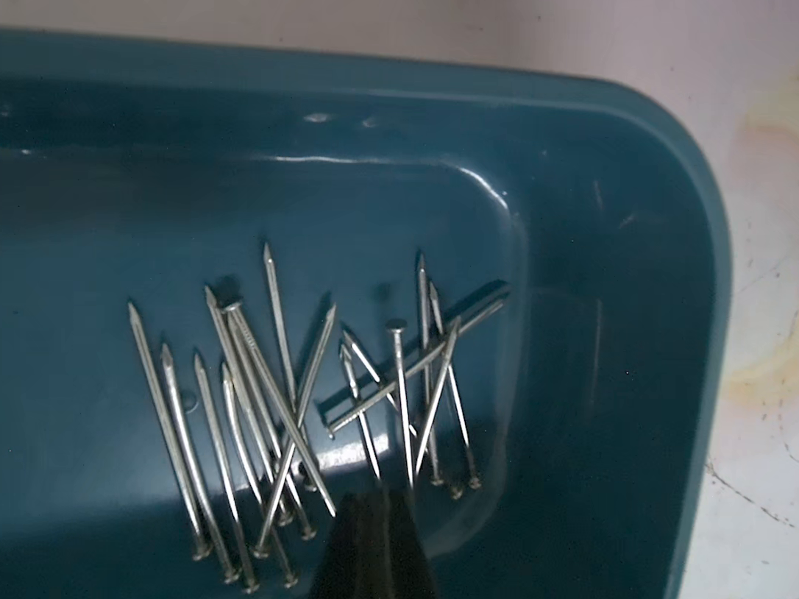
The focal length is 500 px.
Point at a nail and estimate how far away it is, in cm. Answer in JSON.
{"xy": [136, 320], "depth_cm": 12.7}
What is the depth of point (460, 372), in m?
0.165
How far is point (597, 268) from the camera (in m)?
0.139
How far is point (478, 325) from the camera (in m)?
0.164
